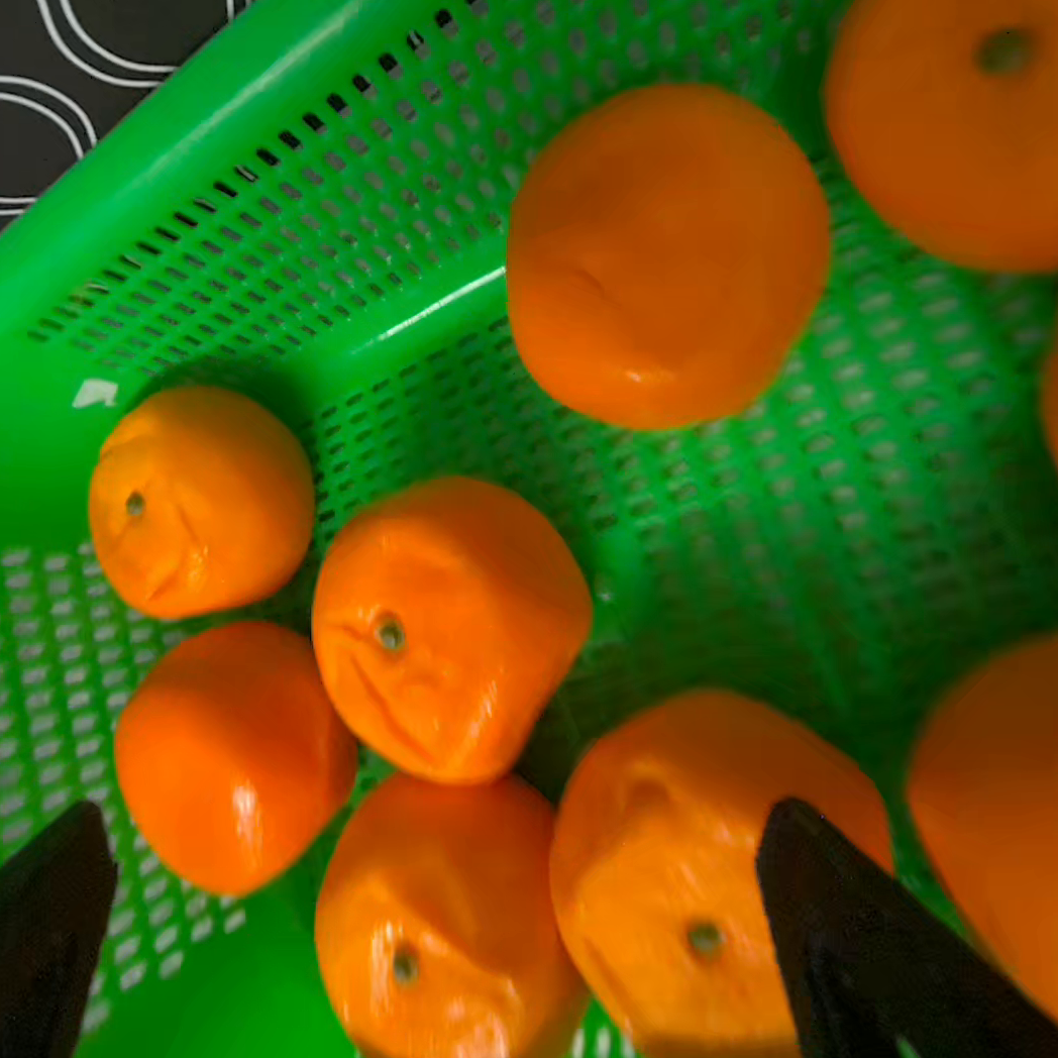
Q: Determine the physical width of the orange @ (669, 212). Roughly is fine.
A: about 7 cm
Q: For my depth test, please say which of the orange @ (669, 212) and the green basket is the farther object.
A: the green basket
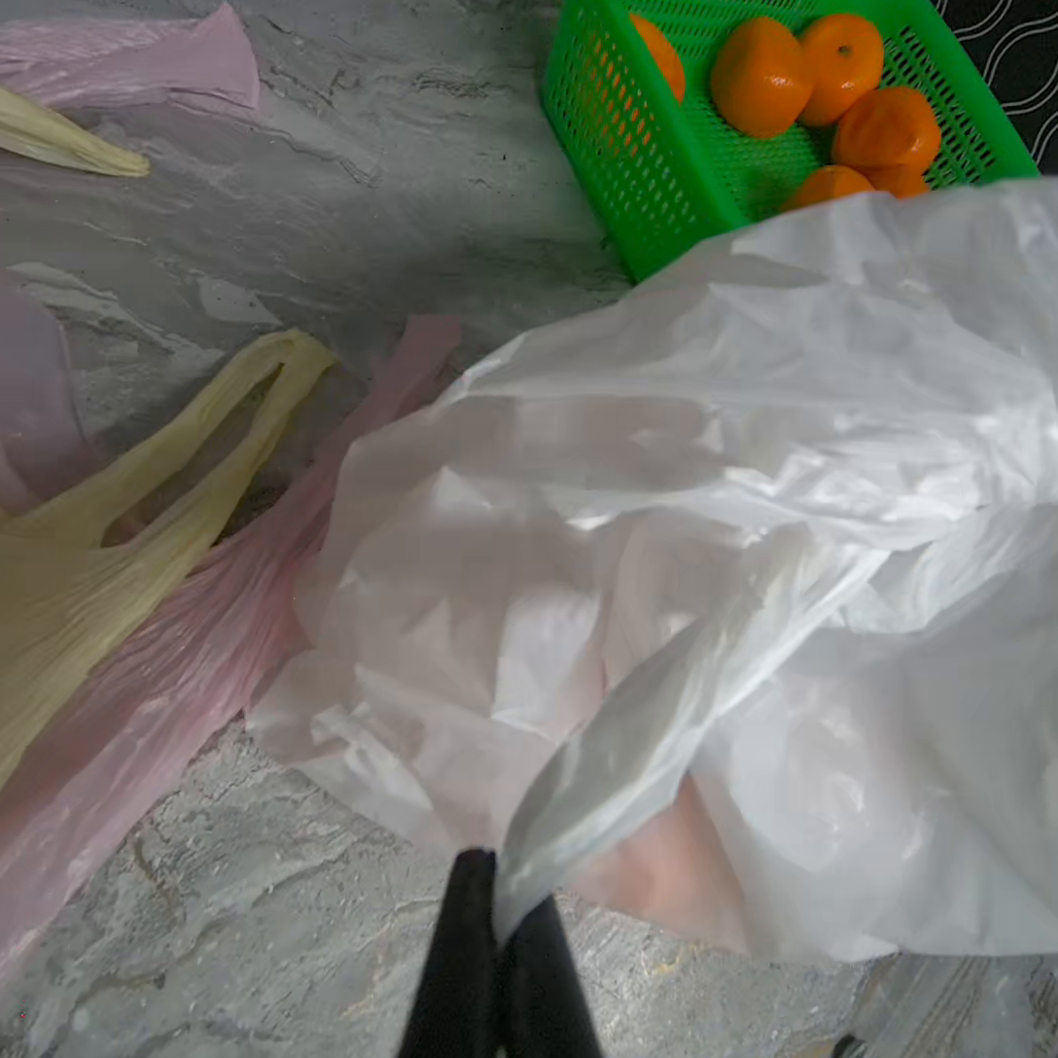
Q: For my depth test, please say which of the green basket and the orange @ (759, 72) is the farther object.
A: the orange
